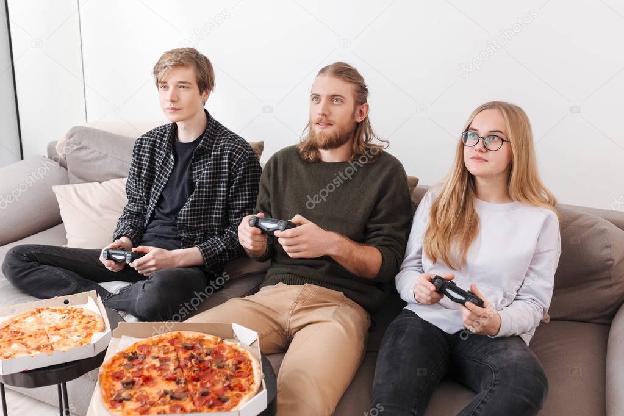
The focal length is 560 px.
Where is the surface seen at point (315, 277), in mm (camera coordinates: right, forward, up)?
(10, 1854, -230)

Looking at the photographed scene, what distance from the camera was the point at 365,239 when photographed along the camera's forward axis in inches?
75.0

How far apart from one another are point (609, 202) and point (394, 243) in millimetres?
1081

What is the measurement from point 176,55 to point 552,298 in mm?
1630

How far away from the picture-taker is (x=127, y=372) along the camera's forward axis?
4.17 feet

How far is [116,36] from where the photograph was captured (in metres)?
3.23

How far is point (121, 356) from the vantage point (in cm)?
132

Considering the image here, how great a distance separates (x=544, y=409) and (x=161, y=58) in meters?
1.77

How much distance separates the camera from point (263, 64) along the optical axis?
284cm

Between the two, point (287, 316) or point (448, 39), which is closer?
point (287, 316)

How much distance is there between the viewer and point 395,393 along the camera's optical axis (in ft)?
4.70

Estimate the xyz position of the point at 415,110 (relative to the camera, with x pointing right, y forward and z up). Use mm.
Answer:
(472, 2553, 446)

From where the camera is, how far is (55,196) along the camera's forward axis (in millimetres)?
2625

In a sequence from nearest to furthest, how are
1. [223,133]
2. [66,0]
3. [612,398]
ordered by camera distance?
[612,398] < [223,133] < [66,0]

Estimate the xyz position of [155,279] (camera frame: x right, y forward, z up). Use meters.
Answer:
(-0.51, 1.83, -0.23)

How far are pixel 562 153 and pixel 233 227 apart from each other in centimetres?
141

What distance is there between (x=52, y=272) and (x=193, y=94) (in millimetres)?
824

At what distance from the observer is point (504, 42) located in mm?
2316

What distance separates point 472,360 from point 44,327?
115 centimetres

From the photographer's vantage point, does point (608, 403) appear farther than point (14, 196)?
No

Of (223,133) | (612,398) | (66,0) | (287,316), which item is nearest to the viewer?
(612,398)

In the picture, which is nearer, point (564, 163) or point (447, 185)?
point (447, 185)

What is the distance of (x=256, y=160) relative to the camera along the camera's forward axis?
84.7 inches
